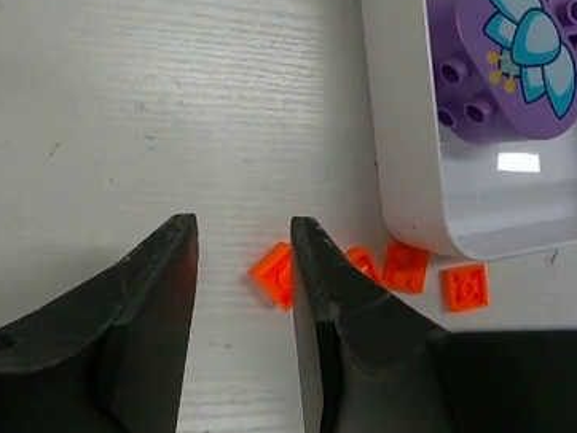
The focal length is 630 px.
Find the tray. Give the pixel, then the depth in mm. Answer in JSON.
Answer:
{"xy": [376, 89], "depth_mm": 214}

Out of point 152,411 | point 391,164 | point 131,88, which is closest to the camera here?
point 152,411

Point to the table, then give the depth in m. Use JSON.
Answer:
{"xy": [3, 10], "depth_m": 0.177}

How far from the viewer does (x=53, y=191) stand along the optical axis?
0.185 metres

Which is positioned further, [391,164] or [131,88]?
[391,164]

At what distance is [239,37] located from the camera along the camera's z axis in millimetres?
203

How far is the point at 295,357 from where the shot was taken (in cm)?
21.6

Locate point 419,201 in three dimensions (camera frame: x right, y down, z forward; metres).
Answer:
(0.042, -0.005, 0.199)

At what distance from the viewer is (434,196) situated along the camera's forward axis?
19.1 centimetres

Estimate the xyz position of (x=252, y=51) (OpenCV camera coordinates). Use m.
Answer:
(-0.012, -0.055, 0.205)

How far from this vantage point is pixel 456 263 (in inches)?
9.41

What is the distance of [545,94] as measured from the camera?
207mm

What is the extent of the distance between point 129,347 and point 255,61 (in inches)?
5.43

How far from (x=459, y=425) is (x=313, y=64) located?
0.184m

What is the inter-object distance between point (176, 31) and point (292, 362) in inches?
4.60

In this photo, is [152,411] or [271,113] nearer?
[152,411]

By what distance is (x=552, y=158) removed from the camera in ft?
0.822

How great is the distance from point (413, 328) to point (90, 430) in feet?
0.135

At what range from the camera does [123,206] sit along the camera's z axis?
7.58 inches
